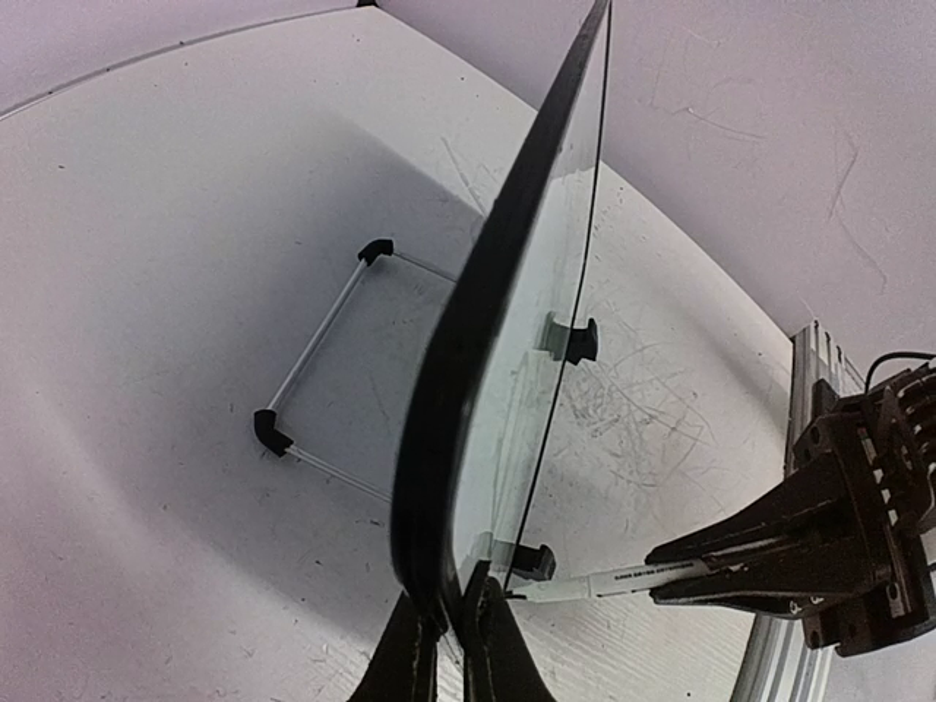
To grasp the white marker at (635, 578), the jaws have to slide right.
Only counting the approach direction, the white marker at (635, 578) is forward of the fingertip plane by 5.1 centimeters.
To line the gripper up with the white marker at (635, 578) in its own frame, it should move 6.9 centimeters to the right and 6.8 centimeters down.
